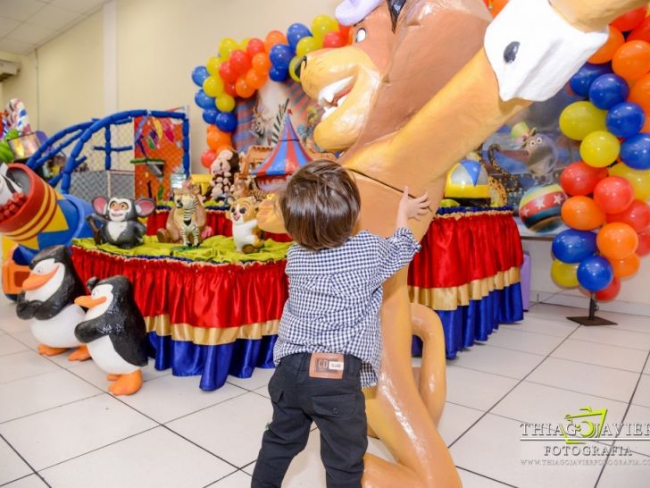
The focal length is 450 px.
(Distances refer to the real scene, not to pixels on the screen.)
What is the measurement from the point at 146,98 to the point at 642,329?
7.03m

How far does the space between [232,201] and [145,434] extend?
144cm

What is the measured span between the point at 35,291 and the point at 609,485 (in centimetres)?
262

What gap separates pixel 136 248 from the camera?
8.44ft

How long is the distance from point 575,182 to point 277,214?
8.68 feet

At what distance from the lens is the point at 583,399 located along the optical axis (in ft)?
6.64

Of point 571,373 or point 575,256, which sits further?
point 575,256

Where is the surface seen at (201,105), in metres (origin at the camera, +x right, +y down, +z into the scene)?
(-1.47, -1.65, 5.35)

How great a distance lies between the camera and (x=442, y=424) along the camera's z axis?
1796mm

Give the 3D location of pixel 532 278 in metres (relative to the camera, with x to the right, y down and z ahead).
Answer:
(1.84, 0.30, 4.02)

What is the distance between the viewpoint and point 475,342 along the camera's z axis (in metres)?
2.86

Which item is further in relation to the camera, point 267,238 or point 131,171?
point 131,171

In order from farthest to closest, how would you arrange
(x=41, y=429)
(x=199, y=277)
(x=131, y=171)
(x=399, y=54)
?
1. (x=131, y=171)
2. (x=199, y=277)
3. (x=41, y=429)
4. (x=399, y=54)

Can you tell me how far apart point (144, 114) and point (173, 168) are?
0.79m

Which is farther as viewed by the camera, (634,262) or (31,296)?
(634,262)

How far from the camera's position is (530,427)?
1.77m

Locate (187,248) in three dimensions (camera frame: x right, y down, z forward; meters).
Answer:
(-0.77, 0.02, 2.52)

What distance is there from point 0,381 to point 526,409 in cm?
245

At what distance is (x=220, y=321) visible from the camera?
2119 mm

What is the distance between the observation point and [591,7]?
86 cm

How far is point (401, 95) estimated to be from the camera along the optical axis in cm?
128

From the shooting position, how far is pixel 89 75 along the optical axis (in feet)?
27.7

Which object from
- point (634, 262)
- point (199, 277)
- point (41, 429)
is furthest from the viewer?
point (634, 262)
